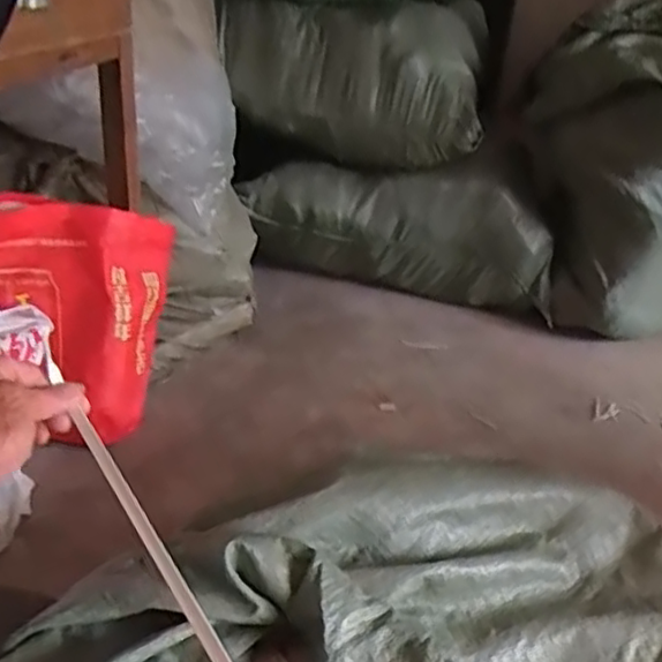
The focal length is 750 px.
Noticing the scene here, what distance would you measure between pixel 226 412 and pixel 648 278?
1.00m

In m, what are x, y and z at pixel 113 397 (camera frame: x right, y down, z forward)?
(-0.372, 0.115, 1.301)

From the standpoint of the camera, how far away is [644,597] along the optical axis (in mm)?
913

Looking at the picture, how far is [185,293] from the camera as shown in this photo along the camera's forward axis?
1479mm

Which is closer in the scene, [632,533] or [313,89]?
[632,533]

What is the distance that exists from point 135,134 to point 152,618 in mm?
756

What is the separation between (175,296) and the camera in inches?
58.17

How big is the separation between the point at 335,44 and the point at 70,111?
61.7 centimetres

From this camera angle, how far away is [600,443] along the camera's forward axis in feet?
4.62

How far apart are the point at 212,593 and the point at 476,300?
1.22m

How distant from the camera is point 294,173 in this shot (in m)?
1.76

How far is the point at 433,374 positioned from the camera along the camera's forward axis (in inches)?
62.77

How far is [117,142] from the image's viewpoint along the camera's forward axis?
4.079 feet

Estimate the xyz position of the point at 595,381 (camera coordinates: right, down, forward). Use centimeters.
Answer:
(58.3, 11.0, 161.5)

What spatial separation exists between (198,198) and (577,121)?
82.7cm

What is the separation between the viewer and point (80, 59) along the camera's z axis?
1.10m

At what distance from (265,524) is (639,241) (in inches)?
45.60

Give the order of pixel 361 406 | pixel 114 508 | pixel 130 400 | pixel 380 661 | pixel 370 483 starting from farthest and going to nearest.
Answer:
pixel 361 406 > pixel 130 400 > pixel 114 508 > pixel 370 483 > pixel 380 661

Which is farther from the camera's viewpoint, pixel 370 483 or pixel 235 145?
pixel 235 145

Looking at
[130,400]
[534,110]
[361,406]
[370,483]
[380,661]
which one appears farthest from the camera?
[534,110]

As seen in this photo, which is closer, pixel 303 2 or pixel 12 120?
pixel 12 120

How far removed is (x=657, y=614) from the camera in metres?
0.87

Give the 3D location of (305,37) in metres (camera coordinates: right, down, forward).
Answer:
(-0.052, -0.609, 1.611)
